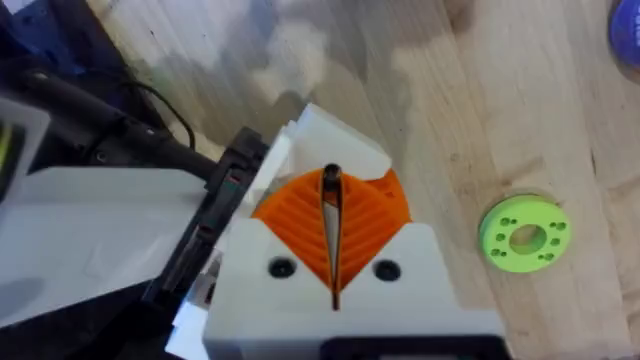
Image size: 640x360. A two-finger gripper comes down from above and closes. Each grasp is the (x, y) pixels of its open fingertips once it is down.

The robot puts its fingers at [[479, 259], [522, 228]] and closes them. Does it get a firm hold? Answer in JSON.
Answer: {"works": true}

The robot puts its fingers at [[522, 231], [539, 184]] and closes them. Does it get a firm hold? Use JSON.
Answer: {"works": true}

